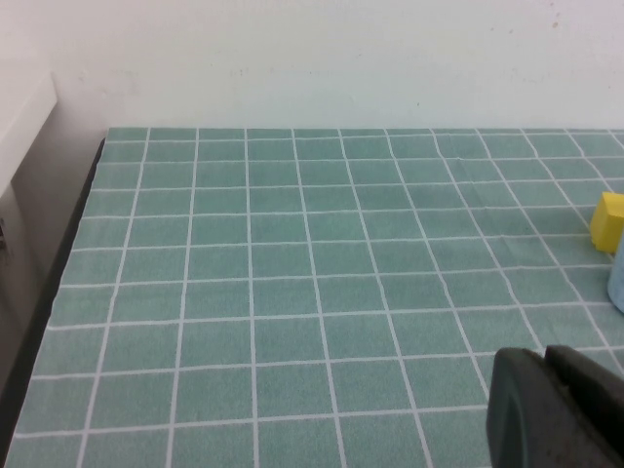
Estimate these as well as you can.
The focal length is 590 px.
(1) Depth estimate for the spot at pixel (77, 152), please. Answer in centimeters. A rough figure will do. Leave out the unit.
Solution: 62
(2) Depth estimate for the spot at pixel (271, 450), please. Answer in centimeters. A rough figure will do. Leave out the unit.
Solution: 33
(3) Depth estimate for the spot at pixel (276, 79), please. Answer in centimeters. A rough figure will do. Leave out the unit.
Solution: 59
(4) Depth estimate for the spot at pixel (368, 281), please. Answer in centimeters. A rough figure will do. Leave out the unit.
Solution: 44
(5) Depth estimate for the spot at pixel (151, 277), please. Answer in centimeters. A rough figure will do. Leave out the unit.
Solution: 44
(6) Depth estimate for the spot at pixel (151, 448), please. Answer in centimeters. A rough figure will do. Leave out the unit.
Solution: 33
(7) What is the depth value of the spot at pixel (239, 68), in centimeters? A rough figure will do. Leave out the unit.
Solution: 58
